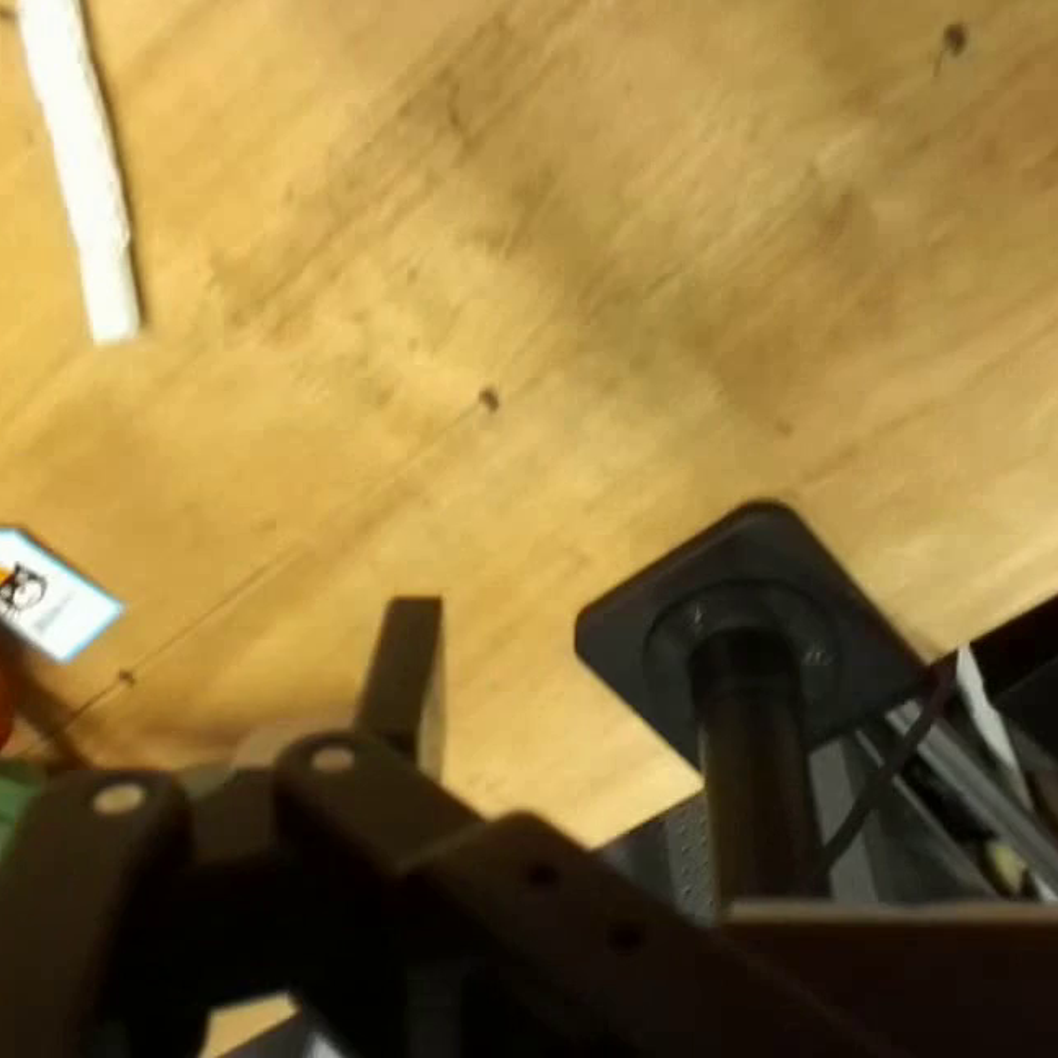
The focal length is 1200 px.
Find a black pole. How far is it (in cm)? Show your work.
Position in the image: (744, 671)
Edges: (702, 772), (806, 760)
Size in the image = √((806 - 702)² + (772 - 760)²) = 105 px
True size ≈ 2.7 cm
Depth = focal length × true size / size in the image = 1200 × 2.7 / 105 = 30.9 cm
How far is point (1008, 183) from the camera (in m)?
0.280
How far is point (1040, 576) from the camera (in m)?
0.339
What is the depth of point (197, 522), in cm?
34.5
